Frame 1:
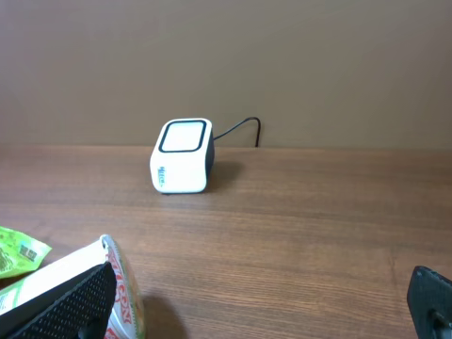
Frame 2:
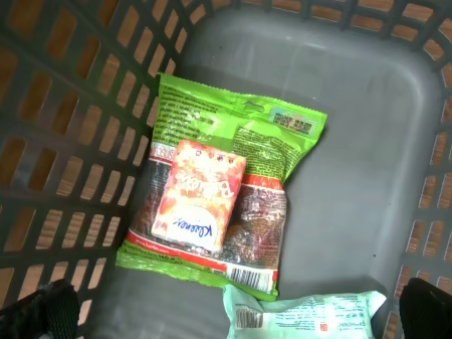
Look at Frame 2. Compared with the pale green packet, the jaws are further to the left in the image.
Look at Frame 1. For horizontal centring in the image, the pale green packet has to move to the right.
